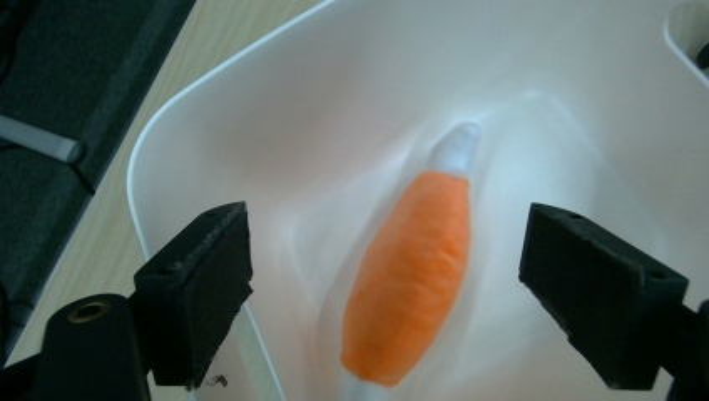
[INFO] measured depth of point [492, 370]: 23.2 centimetres
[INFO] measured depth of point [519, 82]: 26.1 centimetres
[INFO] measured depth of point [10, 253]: 107.2 centimetres
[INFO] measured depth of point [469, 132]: 26.9 centimetres
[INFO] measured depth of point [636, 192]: 23.7 centimetres
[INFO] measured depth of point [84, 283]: 28.9 centimetres
